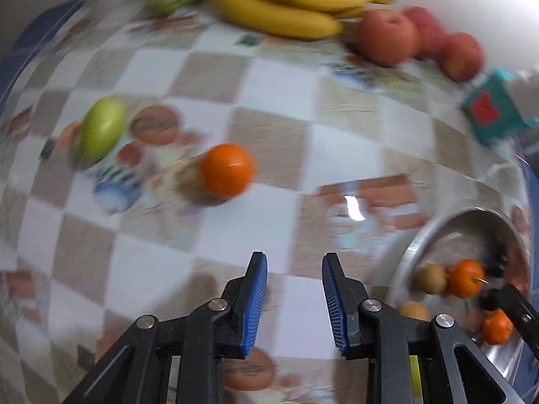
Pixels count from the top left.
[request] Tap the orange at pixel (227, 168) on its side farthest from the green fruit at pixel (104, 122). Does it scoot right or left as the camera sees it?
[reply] Left
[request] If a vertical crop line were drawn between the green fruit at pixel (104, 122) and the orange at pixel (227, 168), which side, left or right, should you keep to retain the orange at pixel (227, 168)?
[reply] Right
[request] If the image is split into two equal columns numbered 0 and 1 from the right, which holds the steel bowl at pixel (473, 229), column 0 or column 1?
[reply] Column 0
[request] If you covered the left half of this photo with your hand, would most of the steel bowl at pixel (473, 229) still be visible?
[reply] Yes
